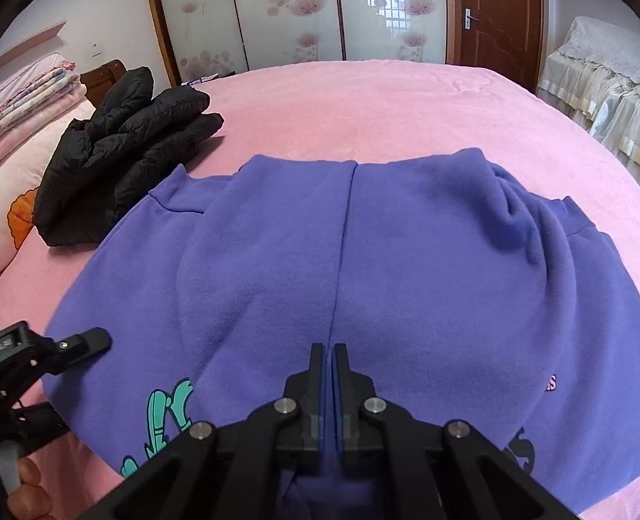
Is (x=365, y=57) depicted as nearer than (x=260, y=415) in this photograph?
No

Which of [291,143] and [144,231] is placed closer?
[144,231]

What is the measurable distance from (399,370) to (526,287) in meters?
0.09

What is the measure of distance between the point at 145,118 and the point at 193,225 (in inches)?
7.78

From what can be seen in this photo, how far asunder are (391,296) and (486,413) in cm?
7.6

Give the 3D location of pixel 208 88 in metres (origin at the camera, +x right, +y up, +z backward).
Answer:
(-0.502, 0.776, -0.966)

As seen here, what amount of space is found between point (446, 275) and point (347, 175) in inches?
4.35

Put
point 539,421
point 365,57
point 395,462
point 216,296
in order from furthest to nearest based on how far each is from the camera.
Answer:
point 365,57, point 216,296, point 539,421, point 395,462

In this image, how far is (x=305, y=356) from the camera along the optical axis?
11.9 centimetres

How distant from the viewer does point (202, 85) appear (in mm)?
1087

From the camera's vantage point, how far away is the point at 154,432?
10.3 centimetres

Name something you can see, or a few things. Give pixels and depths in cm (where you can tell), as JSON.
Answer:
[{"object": "purple sweatshirt", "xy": [370, 259], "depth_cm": 15.2}, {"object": "pillow", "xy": [11, 183]}, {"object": "folded black jacket", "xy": [121, 152], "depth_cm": 23.5}, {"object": "brown door", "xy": [494, 19]}, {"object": "pink bed", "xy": [392, 108], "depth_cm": 43.1}]

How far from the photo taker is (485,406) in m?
0.09

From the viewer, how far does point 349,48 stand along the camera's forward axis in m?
1.43

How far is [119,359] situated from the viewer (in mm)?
133

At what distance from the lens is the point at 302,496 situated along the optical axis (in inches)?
3.04

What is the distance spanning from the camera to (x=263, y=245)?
0.537ft

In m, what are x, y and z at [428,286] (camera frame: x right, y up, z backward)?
(0.058, -0.013, -0.136)
